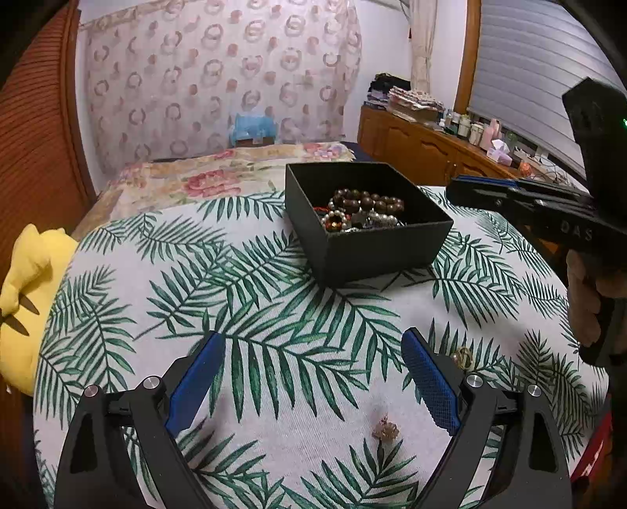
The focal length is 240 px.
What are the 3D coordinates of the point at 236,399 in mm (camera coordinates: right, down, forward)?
(-48, 84, 129)

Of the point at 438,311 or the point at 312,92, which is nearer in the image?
the point at 438,311

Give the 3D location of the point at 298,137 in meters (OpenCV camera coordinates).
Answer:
(-0.129, -1.124, 1.879)

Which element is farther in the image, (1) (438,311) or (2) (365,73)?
(2) (365,73)

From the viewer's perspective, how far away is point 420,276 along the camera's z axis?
219 mm

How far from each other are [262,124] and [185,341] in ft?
6.45

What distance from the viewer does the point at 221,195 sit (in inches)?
33.98

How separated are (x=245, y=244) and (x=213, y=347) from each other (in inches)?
5.68

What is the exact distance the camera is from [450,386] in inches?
2.67

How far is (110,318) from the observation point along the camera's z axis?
15.1 centimetres

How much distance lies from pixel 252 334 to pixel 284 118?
2.05 m

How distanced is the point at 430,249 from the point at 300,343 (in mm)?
147

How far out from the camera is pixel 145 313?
16.2 cm

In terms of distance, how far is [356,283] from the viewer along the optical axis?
0.679 ft

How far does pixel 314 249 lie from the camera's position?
0.635 feet

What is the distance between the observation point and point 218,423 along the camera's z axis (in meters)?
0.12

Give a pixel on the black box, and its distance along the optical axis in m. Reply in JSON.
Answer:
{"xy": [372, 251], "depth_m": 0.183}

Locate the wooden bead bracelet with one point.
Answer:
(366, 202)

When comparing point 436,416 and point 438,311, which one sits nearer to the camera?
point 436,416
